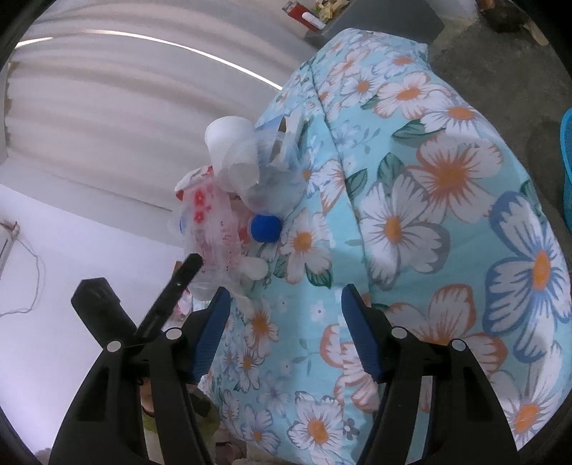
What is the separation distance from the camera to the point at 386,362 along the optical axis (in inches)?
2.46

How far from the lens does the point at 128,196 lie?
1215 millimetres

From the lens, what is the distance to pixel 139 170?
3.653ft

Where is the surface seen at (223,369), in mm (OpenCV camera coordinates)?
(-85, 189, 263)

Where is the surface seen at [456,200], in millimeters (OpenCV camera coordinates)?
(94, -20, 91)

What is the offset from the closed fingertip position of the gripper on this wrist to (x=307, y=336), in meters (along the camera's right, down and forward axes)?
(0.017, 0.040, 0.026)

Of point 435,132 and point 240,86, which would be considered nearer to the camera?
point 435,132

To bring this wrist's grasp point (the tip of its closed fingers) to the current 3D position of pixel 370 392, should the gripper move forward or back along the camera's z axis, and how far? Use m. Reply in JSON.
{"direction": "back", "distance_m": 0.030}

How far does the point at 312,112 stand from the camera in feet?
0.801

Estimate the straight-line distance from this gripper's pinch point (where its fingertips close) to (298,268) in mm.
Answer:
56

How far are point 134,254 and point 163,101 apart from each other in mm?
976

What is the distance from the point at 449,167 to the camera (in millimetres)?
97

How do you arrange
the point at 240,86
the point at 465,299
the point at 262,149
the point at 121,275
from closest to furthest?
the point at 465,299
the point at 262,149
the point at 240,86
the point at 121,275

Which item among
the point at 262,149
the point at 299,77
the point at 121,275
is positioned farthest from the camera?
the point at 121,275

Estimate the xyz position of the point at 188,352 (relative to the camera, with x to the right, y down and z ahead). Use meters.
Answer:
(-0.035, 0.043, 0.068)

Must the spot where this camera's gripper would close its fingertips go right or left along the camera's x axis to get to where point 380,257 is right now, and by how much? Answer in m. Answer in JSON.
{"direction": "right", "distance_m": 0.059}

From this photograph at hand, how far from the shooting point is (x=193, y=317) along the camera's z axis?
0.288 ft

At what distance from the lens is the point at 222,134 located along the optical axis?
9.52 inches

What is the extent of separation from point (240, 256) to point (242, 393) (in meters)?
0.162

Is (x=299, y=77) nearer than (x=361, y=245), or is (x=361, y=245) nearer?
(x=361, y=245)

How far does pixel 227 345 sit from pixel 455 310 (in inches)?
11.02

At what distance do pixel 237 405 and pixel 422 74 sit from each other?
389 mm

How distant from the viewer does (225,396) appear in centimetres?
23.4

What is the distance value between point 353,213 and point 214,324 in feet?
0.385

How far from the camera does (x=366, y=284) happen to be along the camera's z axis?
0.128 meters

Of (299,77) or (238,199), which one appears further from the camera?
(299,77)

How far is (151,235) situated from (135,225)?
0.432ft
